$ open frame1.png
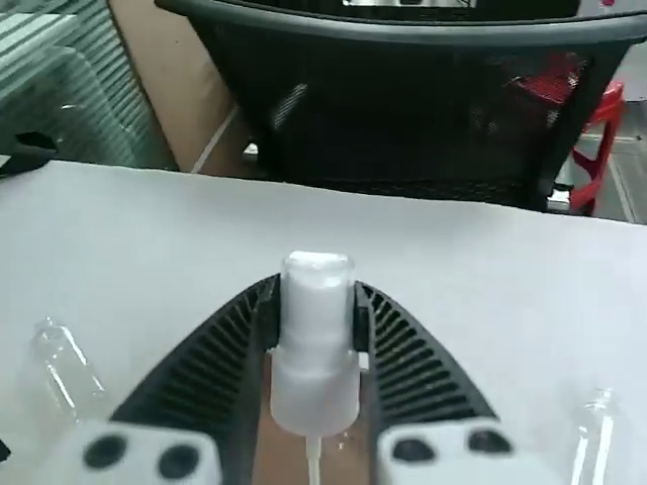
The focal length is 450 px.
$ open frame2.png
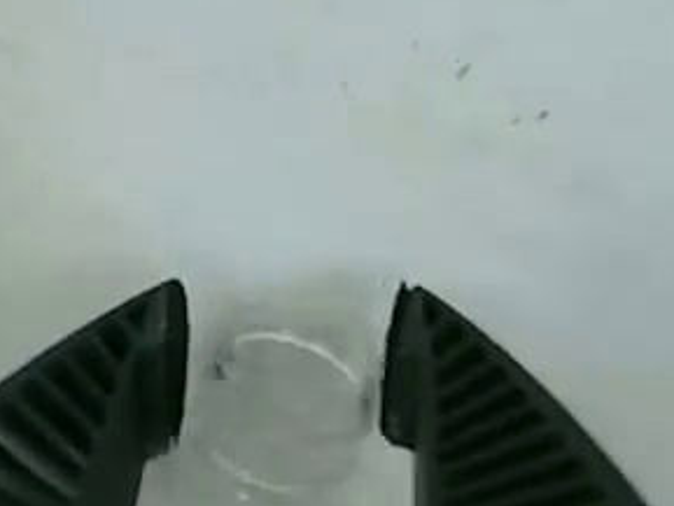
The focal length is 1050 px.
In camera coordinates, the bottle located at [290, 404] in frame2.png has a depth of 14 centimetres.
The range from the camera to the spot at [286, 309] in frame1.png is 13 centimetres.
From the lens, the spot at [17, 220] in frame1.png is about 56 centimetres away.
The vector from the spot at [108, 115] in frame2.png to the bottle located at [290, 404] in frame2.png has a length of 4 centimetres.
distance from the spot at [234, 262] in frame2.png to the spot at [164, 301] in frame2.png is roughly 1 centimetre
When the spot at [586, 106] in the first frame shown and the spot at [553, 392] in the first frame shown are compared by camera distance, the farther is the spot at [586, 106] in the first frame shown.
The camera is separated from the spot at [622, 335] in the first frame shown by 41 centimetres.
